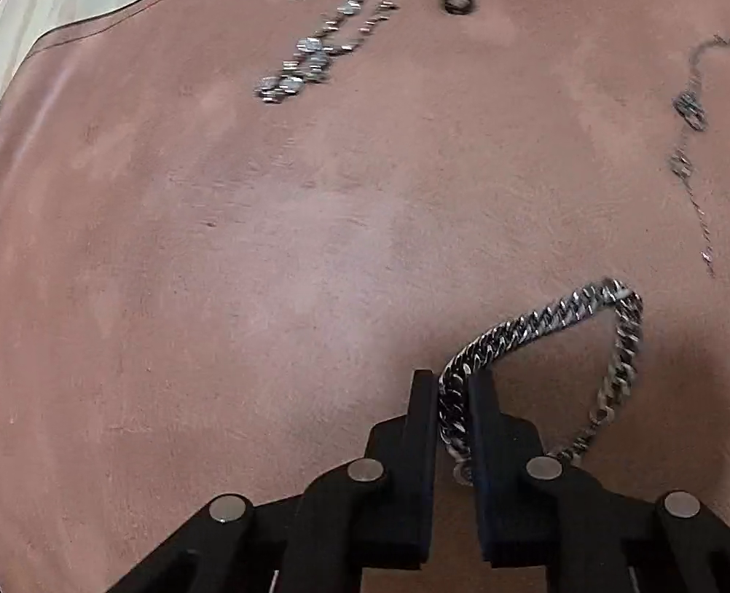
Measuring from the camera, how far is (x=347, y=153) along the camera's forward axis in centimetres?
14.9

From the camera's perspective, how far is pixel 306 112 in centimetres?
15.4

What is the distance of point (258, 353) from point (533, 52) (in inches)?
5.80

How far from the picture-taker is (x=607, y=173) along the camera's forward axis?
0.429ft

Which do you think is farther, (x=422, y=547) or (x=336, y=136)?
(x=336, y=136)

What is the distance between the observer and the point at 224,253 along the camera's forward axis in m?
0.153

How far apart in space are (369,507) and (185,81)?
179mm

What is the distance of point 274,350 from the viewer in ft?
0.476

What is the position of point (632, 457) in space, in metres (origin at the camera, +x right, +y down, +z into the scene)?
(0.083, 0.054, 0.118)

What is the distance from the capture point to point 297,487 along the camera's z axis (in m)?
0.138

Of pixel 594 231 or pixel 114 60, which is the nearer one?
pixel 594 231

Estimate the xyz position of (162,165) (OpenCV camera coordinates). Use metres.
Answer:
(-0.085, -0.051, 0.164)

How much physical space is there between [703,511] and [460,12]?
181 mm

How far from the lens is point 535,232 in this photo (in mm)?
134

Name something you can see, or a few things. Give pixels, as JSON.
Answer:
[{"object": "chunky chain", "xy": [548, 354]}]

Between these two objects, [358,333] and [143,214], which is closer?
[358,333]

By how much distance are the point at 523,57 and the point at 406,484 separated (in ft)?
0.485

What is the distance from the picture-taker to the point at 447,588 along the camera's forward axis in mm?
124
